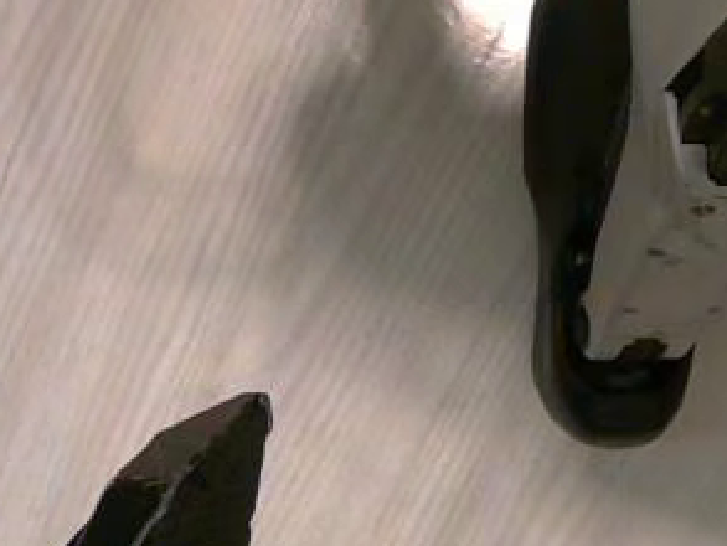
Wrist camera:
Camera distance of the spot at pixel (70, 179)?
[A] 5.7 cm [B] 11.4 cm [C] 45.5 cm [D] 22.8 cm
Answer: [C]
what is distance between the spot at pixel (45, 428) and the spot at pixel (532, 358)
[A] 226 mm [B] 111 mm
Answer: [A]
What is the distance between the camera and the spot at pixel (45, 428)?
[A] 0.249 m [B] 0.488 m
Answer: [B]
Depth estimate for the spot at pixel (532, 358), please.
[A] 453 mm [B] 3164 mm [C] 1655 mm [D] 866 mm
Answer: [A]
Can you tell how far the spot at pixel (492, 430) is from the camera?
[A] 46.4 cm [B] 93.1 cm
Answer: [A]
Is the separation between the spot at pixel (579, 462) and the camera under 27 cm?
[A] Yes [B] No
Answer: [B]
